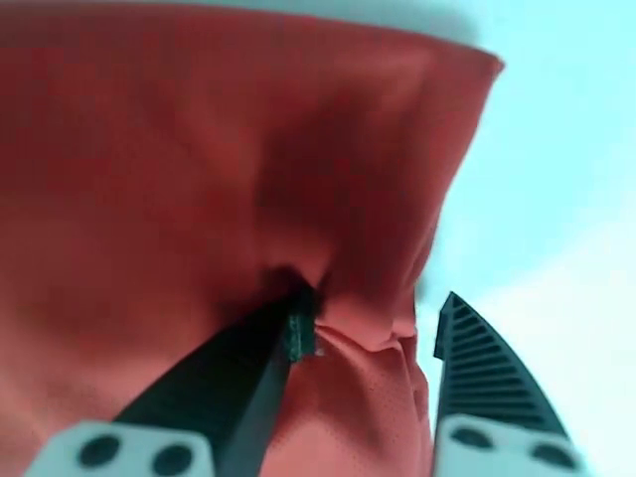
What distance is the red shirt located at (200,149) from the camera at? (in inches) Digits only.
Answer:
4.8
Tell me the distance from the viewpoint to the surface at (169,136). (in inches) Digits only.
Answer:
4.7
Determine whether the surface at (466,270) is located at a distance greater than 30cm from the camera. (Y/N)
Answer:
N
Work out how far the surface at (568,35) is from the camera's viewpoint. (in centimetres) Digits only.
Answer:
10.9
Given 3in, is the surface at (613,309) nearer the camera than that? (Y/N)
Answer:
N
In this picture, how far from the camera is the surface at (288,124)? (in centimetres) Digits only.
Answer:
11.9
